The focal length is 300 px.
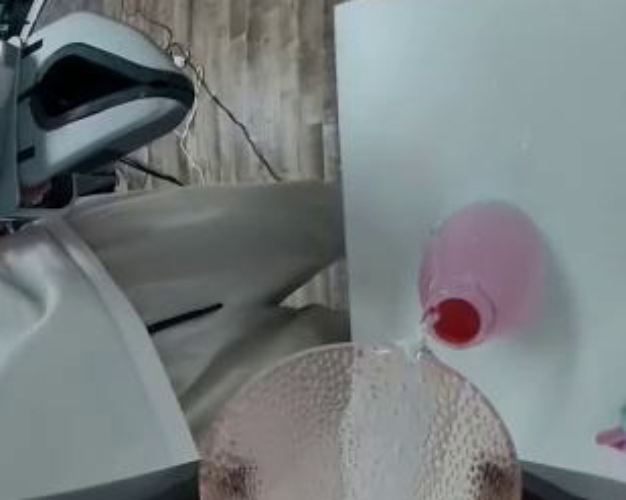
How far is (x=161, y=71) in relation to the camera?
0.128 metres

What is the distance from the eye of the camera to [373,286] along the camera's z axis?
0.307 metres

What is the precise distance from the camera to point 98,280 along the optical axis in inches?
9.23

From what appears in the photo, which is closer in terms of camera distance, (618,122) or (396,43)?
(618,122)

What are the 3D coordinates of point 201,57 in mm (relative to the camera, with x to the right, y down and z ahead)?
(-602, -1024, 1549)

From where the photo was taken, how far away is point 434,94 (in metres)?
0.238

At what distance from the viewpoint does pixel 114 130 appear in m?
0.132

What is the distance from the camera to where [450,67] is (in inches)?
8.89

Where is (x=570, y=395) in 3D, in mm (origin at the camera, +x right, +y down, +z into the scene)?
(234, 126, 199)

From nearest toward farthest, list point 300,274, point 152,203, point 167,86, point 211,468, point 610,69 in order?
point 211,468 < point 167,86 < point 610,69 < point 152,203 < point 300,274

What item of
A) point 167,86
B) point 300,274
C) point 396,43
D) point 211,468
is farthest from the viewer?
point 300,274

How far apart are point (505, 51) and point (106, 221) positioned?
0.381m

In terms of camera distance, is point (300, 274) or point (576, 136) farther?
point (300, 274)

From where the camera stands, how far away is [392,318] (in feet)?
0.993

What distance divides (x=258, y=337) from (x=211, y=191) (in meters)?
0.199

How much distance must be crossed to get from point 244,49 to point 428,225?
1505 millimetres

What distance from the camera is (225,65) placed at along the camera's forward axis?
1458 mm

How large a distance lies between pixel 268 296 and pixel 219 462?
343 millimetres

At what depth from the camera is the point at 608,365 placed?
17.6 centimetres

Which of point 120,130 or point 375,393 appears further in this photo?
point 120,130

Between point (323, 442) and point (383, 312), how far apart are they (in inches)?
9.22

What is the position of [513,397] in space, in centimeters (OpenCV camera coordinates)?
(19.3, 13.9, 23.4)

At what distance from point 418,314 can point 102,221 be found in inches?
12.89
